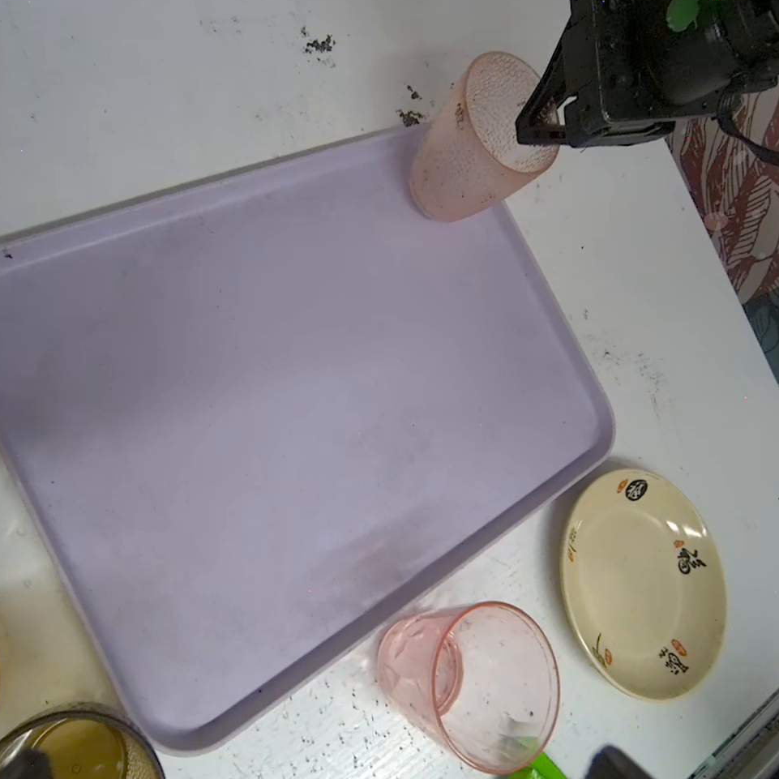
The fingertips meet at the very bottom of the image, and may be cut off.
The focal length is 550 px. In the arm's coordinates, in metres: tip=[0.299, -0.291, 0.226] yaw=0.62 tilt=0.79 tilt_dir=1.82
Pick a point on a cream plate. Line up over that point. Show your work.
Cream plate: at (640, 573)
Spot straight below the gripper: (173, 671)
Gap right in the picture ≈ 0.332 m
Gap up in the picture ≈ 0.052 m
Picture right, in the arm's axes = (cos(yaw), sin(yaw)) = (cos(0.62), sin(0.62)) = (0.814, 0.581)
Picture up, in the arm's axes = (-sin(yaw), cos(yaw)) = (-0.581, 0.814)
Move = gap right × picture right + gap up × picture up = 0.332 × (0.814, 0.581) + 0.052 × (-0.581, 0.814) = (0.240, 0.235) m
Target = tip + move = (0.299, -0.291) + (0.240, 0.235) = (0.539, -0.056) m
Distance to move = √(0.240² + 0.235²) = 0.336 m
Lined up before moving (within 0.02 m)? 0.336 ≥ 0.02, so no
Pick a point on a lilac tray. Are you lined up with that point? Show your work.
Lilac tray: at (284, 381)
Spot straight below the gripper: (173, 671)
Gap right in the picture ≈ 0.057 m
Gap up in the picture ≈ 0.157 m
Picture right, in the arm's axes = (cos(yaw), sin(yaw)) = (cos(0.62), sin(0.62)) = (0.814, 0.581)
Picture up, in the arm's axes = (-sin(yaw), cos(yaw)) = (-0.581, 0.814)
Move = gap right × picture right + gap up × picture up = 0.057 × (0.814, 0.581) + 0.157 × (-0.581, 0.814) = (-0.045, 0.161) m
Target = tip + move = (0.299, -0.291) + (-0.045, 0.161) = (0.254, -0.130) m
Distance to move = √((-0.045)² + 0.161²) = 0.167 m
Lined up (within 0.02 m)? 0.167 ≥ 0.02, so no
